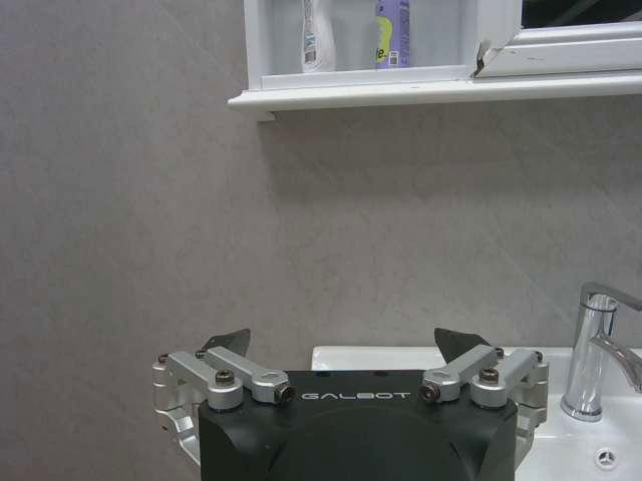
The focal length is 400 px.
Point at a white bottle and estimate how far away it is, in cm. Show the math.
Location: (317, 49)
Edge pixels: (302, 36), (332, 36)
Size in pixels = 332 − 302 = 30 px
Actual size ≈ 3.8 cm
Depth = focal length × actual size ÷ size in pixels = 400 × 3.8 ÷ 30 = 50.7 cm
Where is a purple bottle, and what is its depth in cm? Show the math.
Location: (388, 20)
Edge pixels: (379, 34), (409, 34)
Size in pixels = 409 − 379 = 30 px
Actual size ≈ 4.0 cm
Depth = focal length × actual size ÷ size in pixels = 400 × 4.0 ÷ 30 = 53.3 cm
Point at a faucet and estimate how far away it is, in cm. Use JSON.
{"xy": [598, 300], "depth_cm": 51.0}
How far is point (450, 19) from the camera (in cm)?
55.3
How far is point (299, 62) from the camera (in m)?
0.58
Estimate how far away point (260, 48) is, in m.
0.49
